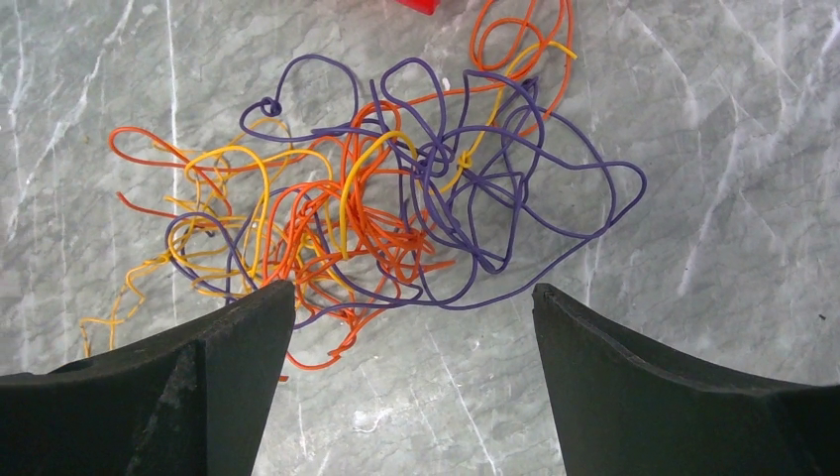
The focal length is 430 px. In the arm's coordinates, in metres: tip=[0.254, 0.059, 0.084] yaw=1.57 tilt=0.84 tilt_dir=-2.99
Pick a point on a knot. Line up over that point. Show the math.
Knot: pixel (272, 104)
Spot straight below the gripper: (442, 266)
Offset right in the image ≈ -0.079 m
Offset up in the image ≈ 0.081 m
Image right, in the arm's axes = (cos(yaw), sin(yaw)) = (cos(1.57), sin(1.57)) = (0.001, 1.000)
Image up, in the arm's axes = (-sin(yaw), cos(yaw)) = (-1.000, 0.001)
Move = offset right · image right + offset up · image up = -0.079 · (0.001, 1.000) + 0.081 · (-1.000, 0.001) = (-0.081, -0.079) m
Goal = tip + move = (0.254, 0.059) + (-0.081, -0.079) = (0.173, -0.020) m
Distance to move = √((-0.081)² + (-0.079)²) = 0.113 m
Lined up already (within 0.02 m)? 0.113 ≥ 0.02, so no
